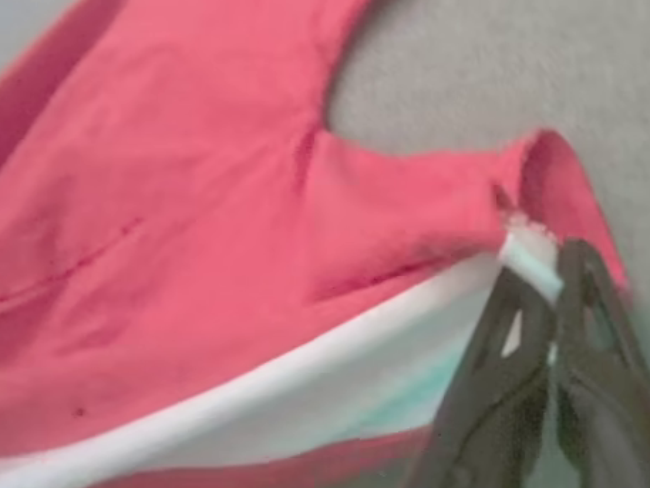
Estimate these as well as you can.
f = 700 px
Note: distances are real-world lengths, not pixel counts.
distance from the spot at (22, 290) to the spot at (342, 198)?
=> 5.6 inches.
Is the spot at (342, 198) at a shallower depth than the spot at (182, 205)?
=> Yes.
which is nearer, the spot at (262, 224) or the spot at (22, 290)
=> The spot at (262, 224).
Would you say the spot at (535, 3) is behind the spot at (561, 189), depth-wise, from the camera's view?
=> Yes.
